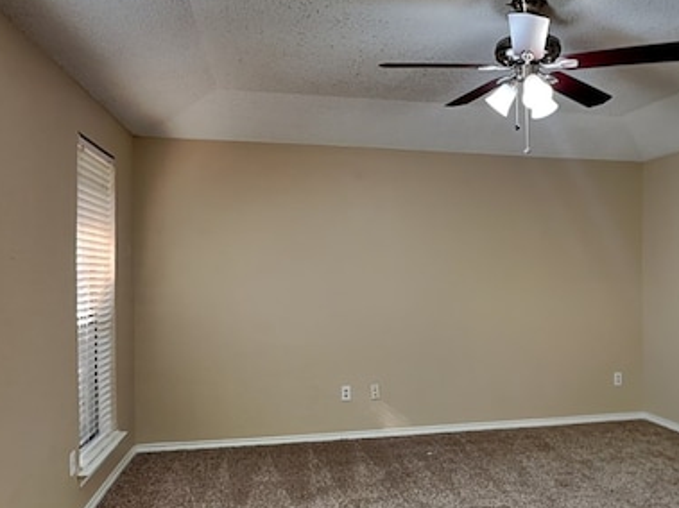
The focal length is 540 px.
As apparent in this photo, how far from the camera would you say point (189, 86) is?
3.28m

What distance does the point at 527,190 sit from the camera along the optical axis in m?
4.38

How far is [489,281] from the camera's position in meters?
4.29

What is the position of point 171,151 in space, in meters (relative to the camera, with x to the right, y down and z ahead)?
(-1.17, -0.72, 4.07)

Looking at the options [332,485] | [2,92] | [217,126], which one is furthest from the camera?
[217,126]

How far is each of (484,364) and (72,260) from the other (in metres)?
2.99

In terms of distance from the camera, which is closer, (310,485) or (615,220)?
(310,485)

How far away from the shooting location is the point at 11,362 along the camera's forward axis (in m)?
2.16

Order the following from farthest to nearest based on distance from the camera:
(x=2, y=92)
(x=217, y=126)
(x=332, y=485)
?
(x=217, y=126) > (x=332, y=485) > (x=2, y=92)

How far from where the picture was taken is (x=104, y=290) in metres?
3.48

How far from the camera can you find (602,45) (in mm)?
2591

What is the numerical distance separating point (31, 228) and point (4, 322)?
431 millimetres

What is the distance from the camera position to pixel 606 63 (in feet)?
6.74

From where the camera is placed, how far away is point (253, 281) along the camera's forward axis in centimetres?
409

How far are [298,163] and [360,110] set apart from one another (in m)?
0.71

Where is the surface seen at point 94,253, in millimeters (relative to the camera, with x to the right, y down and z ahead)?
(-1382, 10, 3279)

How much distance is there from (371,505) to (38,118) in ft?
8.06

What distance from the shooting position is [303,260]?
413cm

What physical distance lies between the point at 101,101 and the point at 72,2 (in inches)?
45.3

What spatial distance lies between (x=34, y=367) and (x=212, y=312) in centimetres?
172

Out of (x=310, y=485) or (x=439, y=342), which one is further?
(x=439, y=342)

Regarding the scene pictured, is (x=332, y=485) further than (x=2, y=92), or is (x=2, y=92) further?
(x=332, y=485)

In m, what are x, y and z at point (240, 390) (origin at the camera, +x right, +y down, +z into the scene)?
(-0.71, 1.03, 4.03)
